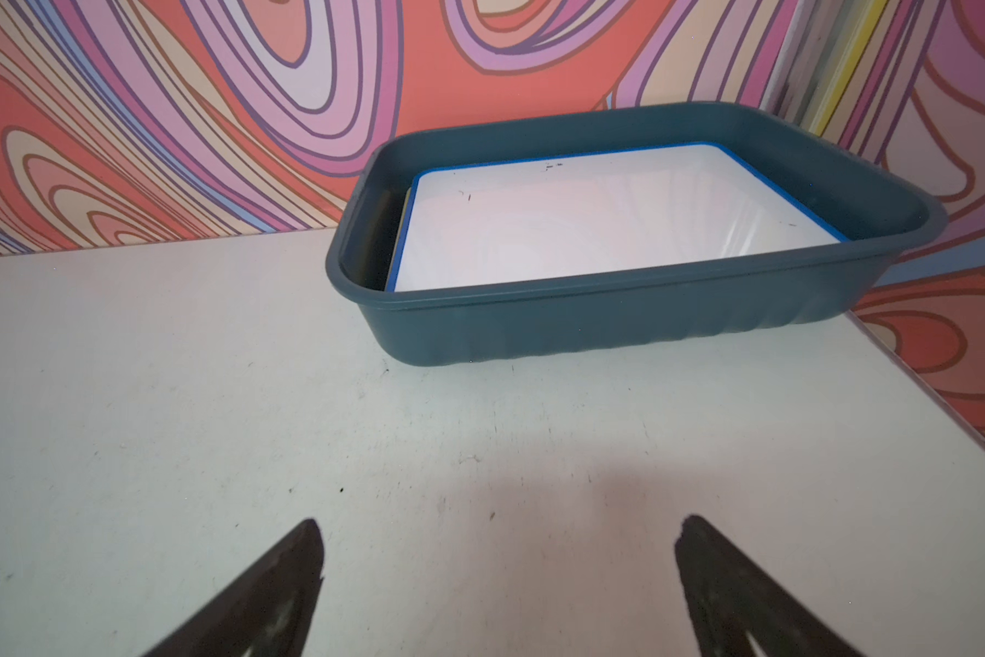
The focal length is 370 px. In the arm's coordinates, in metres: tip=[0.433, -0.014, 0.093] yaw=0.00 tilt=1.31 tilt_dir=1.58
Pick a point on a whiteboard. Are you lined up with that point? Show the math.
Whiteboard: at (531, 220)
Going straight down, the gripper lands at: (514, 626)
Error right in the image ≈ 0.017 m
Error up in the image ≈ 0.240 m
Image right, in the arm's axes = (cos(yaw), sin(yaw)) = (cos(0.00), sin(0.00)) = (1.000, 0.000)
Image up, in the arm's axes = (-sin(yaw), cos(yaw)) = (0.000, 1.000)
Move = error right * image right + error up * image up = 0.017 * (1.000, 0.000) + 0.240 * (0.000, 1.000) = (0.017, 0.240) m
Target = tip + move = (0.433, -0.014) + (0.017, 0.240) = (0.450, 0.226) m
Length of the move = sqrt(0.017^2 + 0.240^2) = 0.241 m
Lined up (within 0.02 m)? 0.241 >= 0.02, so no
